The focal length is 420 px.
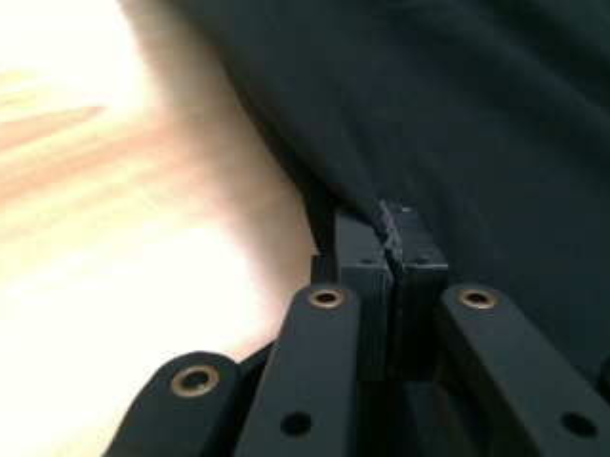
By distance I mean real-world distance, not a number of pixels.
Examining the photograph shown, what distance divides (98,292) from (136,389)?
1.05 inches

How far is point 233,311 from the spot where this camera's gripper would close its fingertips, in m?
0.043

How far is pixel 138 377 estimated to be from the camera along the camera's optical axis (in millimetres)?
104

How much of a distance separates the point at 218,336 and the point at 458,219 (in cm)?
8.9

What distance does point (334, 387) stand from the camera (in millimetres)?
54

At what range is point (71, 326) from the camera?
4.14 inches

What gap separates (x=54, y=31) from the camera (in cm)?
13.8

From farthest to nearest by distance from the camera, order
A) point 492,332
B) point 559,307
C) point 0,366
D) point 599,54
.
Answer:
point 599,54 → point 559,307 → point 0,366 → point 492,332

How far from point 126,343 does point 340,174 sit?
0.069m

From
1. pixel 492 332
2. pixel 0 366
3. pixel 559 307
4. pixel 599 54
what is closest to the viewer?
pixel 492 332

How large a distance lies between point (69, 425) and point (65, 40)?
0.377ft

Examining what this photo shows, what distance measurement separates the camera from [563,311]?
0.139m

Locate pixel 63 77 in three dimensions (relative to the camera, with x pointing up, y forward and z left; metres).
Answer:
(0.047, 0.132, 0.074)

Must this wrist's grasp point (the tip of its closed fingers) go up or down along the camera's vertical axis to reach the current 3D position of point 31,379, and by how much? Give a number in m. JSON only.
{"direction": "down", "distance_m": 0.033}

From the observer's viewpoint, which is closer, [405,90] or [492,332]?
[492,332]

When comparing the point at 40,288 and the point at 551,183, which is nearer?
the point at 40,288

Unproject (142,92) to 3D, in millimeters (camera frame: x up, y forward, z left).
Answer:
(44, 136, 52)

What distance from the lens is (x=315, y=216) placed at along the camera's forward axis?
11.9 centimetres

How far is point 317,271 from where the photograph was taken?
0.092 m

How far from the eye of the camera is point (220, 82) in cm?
14.2

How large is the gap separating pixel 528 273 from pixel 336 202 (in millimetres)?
79

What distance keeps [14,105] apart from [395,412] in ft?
0.438

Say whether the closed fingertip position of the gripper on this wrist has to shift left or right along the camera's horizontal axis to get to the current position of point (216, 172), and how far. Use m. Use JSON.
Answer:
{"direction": "left", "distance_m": 0.045}

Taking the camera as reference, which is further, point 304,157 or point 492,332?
point 304,157

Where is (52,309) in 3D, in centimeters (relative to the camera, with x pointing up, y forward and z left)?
(-2.0, 10.6, 6.2)

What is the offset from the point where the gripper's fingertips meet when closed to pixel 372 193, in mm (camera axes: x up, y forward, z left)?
(12, 0, -1)

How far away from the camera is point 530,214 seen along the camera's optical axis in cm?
15.8
